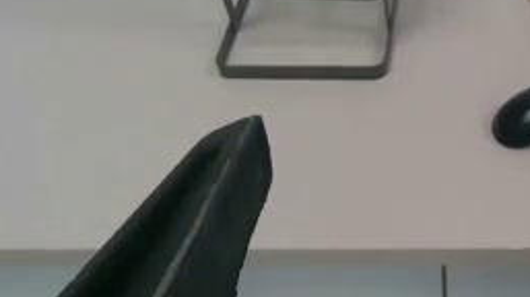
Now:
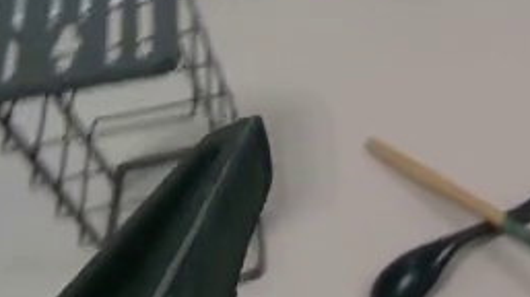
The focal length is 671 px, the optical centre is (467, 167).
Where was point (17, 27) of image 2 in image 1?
out of view
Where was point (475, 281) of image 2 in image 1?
out of view
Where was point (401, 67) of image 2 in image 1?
out of view
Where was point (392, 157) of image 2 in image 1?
out of view
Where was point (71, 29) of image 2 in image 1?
out of view
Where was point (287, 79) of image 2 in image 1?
out of view
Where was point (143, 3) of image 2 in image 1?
out of view
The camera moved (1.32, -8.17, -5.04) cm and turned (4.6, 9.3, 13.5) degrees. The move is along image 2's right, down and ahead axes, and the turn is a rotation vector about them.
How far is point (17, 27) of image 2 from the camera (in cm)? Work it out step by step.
Same point in image 1: out of view, so can't triangulate
Depth by eye ≈ 36.5 cm
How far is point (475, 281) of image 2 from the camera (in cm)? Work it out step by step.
Same point in image 1: out of view, so can't triangulate
Depth by eye ≈ 48.2 cm
